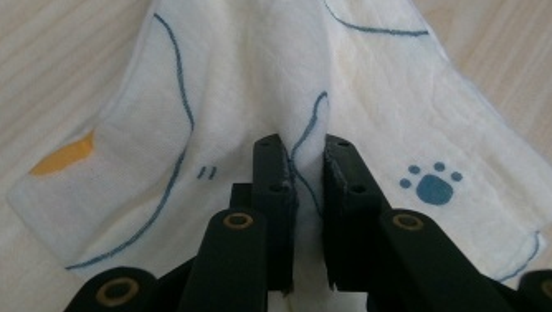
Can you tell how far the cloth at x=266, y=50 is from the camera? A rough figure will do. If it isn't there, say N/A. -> about 8 cm
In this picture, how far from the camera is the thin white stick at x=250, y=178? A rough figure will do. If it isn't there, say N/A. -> N/A
